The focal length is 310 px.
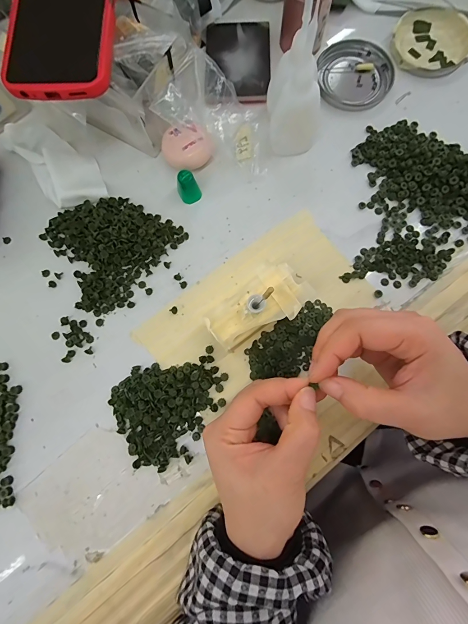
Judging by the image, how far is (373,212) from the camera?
0.299 meters

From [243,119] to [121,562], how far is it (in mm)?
415

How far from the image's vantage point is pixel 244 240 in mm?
299

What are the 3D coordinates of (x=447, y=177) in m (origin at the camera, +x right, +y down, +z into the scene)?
(0.199, -0.125, 0.289)

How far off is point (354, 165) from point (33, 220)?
322 millimetres

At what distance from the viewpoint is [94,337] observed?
0.932ft

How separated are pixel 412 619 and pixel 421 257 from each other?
0.258 meters

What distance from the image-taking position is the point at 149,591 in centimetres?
24.0

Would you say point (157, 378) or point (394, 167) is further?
point (394, 167)

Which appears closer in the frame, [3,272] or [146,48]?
[146,48]

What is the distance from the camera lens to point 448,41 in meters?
0.332

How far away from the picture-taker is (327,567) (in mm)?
202

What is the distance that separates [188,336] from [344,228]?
18.0cm

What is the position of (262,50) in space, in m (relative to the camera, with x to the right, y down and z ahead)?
(0.031, -0.280, 0.332)

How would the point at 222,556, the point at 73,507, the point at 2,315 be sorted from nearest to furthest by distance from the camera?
the point at 222,556 → the point at 73,507 → the point at 2,315

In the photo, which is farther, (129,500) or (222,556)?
(129,500)

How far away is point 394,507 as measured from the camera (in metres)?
0.250

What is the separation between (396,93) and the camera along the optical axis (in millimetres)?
324

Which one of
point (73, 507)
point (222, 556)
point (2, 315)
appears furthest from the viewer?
point (2, 315)

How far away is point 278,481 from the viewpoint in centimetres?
18.8

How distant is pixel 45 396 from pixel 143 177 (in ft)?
0.746

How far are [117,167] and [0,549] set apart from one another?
1.168ft

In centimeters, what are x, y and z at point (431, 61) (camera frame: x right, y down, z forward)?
(21.0, -26.7, 32.9)
